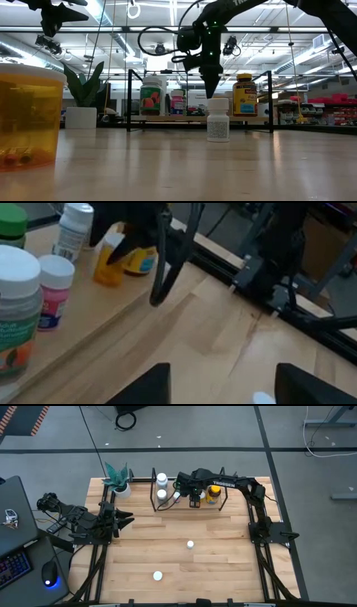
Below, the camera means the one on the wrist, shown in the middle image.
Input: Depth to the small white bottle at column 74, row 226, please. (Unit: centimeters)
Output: Estimated at 42.4 cm.
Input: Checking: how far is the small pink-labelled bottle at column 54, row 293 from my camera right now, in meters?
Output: Looks like 0.378 m.
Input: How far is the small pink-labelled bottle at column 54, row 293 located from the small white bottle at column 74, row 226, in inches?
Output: About 3.6 in.
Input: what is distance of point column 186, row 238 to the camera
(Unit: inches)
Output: Point column 186, row 238 sits about 16.1 in away.
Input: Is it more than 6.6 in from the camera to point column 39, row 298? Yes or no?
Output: yes
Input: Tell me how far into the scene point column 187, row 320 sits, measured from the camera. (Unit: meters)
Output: 0.625 m, roughly.
